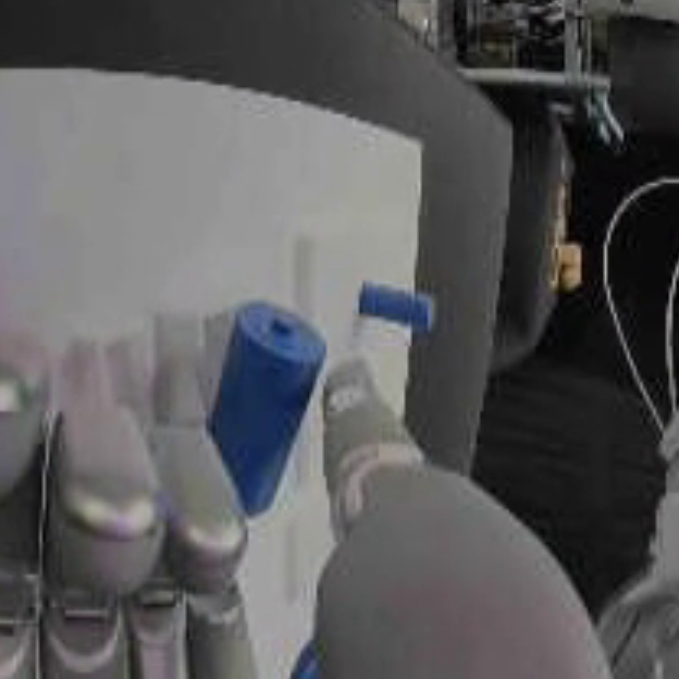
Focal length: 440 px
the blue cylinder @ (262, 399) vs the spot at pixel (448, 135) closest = blue cylinder @ (262, 399)
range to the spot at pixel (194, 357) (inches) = 6.3
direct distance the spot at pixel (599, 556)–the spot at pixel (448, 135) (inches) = 56.5
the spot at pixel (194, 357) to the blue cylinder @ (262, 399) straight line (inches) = 1.3
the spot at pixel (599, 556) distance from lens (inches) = 52.3
